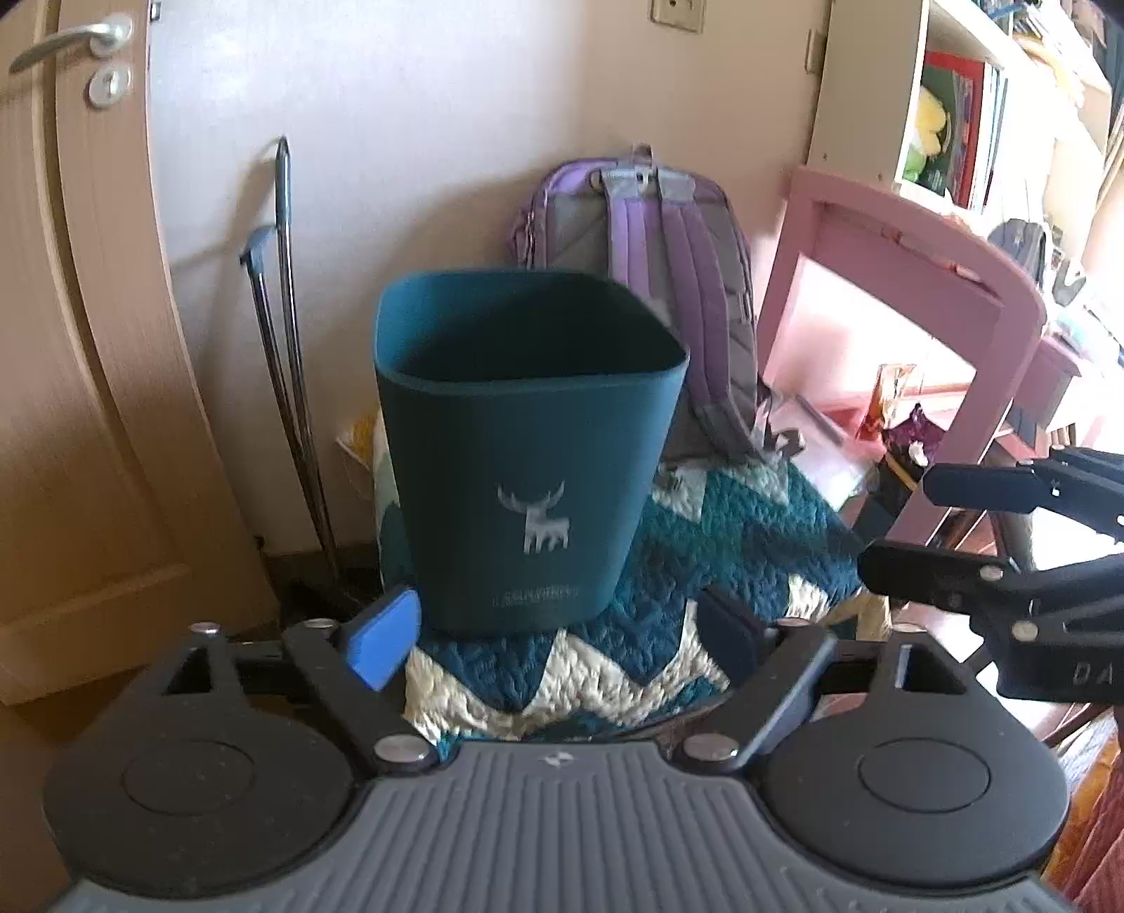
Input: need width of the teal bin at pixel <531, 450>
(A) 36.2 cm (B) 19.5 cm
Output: (B)
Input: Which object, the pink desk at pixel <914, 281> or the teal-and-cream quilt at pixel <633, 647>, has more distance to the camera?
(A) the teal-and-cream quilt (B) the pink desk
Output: (B)
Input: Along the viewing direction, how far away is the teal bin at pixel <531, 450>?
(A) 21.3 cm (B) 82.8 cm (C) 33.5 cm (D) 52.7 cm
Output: (C)
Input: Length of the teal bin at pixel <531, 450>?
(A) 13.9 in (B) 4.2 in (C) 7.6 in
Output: (A)
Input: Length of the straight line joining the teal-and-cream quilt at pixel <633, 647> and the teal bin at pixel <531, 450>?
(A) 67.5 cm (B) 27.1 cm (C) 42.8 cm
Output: (B)
